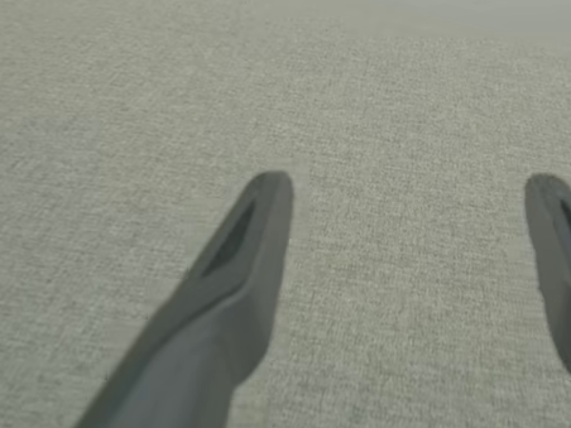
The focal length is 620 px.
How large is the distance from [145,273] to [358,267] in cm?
7.1

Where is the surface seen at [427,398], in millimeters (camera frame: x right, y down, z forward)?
(42, 55, 185)

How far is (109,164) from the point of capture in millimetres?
272

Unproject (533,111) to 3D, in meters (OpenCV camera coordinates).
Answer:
(0.131, -0.054, 0.309)

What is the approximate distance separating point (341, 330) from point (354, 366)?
0.55 inches

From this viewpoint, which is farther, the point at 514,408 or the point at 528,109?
the point at 528,109

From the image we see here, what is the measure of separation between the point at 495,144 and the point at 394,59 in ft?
0.329

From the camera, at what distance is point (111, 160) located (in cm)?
27.3

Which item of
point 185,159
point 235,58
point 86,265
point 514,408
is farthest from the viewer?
point 235,58

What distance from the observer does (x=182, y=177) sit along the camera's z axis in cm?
26.4

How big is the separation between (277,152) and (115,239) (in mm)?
75

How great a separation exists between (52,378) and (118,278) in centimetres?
3.8

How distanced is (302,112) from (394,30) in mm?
134

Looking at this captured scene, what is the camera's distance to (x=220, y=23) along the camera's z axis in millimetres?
393

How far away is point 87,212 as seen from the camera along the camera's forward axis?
0.249m

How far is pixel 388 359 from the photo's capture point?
196 millimetres

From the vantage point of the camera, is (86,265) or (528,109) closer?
(86,265)

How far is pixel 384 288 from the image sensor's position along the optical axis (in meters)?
0.216

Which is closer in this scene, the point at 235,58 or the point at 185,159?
the point at 185,159

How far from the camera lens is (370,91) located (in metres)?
0.323

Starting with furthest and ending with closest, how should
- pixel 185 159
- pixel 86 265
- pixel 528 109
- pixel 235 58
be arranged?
1. pixel 235 58
2. pixel 528 109
3. pixel 185 159
4. pixel 86 265

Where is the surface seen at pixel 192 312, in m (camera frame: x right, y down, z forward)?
(-0.011, 0.012, 0.081)

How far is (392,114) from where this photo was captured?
0.303 meters
